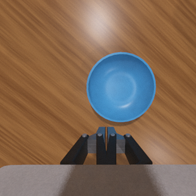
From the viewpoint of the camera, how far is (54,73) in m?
0.198

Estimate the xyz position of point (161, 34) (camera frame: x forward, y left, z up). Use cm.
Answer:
(17.8, -12.0, 11.9)

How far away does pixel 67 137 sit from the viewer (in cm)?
21.0

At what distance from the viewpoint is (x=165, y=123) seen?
194 millimetres

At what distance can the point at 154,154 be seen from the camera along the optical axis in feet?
0.662

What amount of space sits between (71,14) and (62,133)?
22.4 centimetres

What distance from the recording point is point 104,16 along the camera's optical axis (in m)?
0.182

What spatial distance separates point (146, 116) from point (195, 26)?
7.55 inches

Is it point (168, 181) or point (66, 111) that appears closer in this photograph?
point (168, 181)

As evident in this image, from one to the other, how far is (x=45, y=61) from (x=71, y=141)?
0.164 meters

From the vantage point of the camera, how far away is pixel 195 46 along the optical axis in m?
0.176

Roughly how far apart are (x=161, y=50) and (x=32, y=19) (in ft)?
0.797

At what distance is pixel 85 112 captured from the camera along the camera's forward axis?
20.2cm

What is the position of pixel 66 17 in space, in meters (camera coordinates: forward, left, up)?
(0.187, 0.055, 0.144)

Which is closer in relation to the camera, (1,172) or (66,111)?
(1,172)

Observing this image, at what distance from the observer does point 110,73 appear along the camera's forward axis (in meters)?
0.187
